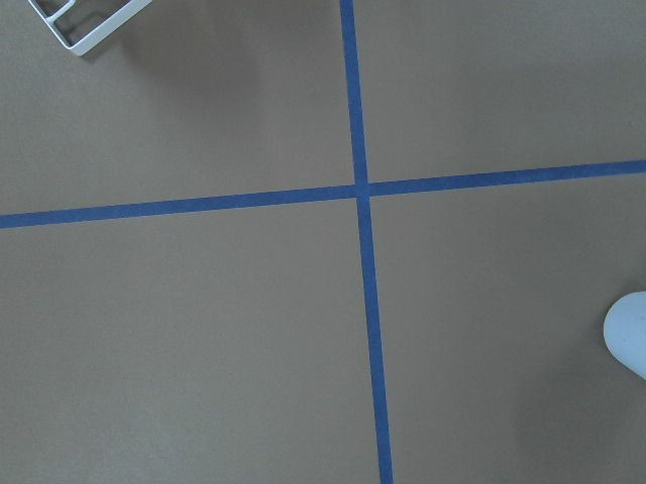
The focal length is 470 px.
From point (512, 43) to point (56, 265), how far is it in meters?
0.384

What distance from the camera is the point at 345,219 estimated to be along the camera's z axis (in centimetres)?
35.6

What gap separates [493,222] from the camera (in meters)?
0.355

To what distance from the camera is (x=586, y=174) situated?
353 mm

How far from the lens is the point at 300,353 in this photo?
1.183 feet

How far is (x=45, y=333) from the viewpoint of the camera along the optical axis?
362mm

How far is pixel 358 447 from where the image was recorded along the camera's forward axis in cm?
36.3

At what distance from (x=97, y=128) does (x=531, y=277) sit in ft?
1.143

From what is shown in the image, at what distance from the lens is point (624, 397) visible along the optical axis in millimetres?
359

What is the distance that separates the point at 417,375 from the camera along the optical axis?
0.360 metres

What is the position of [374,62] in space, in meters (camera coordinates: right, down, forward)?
(0.038, -0.137, 0.352)

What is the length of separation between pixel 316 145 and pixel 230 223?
0.088 metres

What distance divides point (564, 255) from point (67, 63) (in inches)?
15.93

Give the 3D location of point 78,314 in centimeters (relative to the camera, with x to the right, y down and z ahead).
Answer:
(-18.9, 5.4, 36.1)

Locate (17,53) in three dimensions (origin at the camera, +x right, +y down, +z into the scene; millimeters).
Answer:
(-233, -145, 355)

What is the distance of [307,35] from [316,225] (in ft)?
0.467

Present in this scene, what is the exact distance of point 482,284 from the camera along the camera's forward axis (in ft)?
1.172

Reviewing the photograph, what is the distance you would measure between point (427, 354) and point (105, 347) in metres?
0.248
